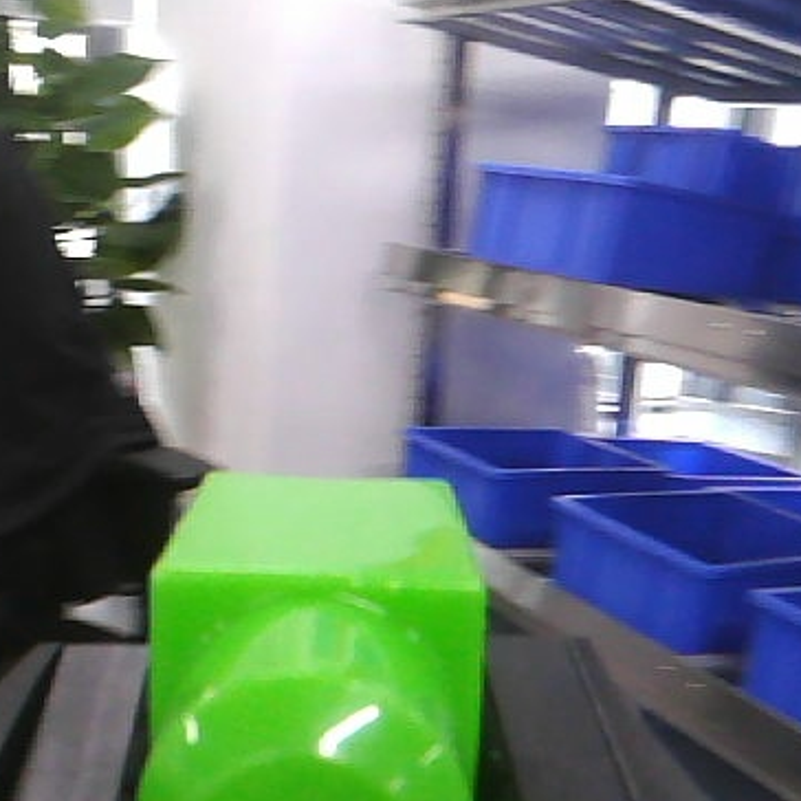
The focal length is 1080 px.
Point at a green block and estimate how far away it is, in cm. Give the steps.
Position in the image: (313, 584)
Endpoints: (148, 717), (478, 737)
Span in the image = √((478 - 148)² + (737 - 717)²) = 331 px
Physical span ≈ 2.8 cm
Distance from the camera = focal length · physical span / span in the image = 1080 · 2.8 / 331 = 9.1 cm
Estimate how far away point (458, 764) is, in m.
0.085
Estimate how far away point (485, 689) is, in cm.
9.5
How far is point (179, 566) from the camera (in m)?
0.095
